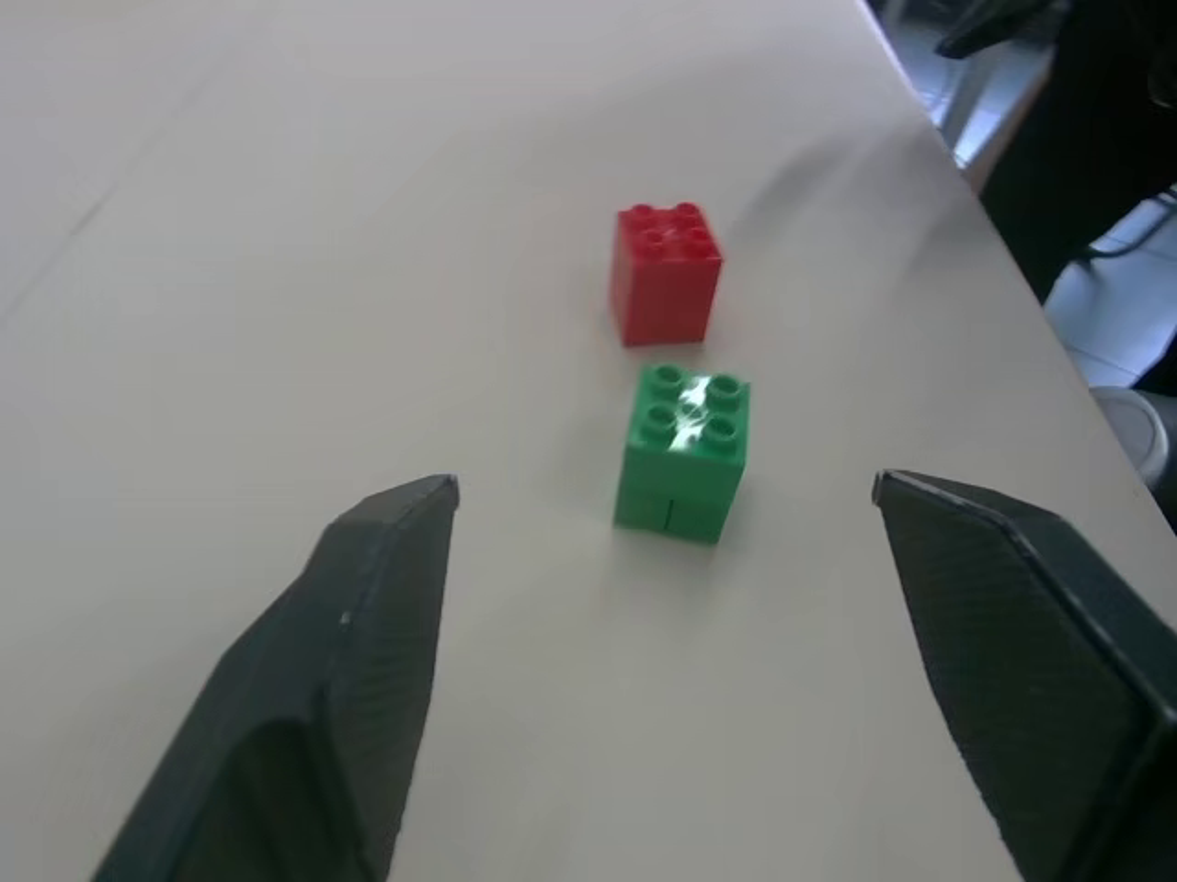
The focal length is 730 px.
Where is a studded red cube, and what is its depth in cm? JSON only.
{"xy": [668, 258], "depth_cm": 22.8}
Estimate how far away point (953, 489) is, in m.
0.088
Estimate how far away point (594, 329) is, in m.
0.257
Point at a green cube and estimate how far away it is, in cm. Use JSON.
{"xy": [688, 423], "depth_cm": 18.4}
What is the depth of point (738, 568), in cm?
19.4
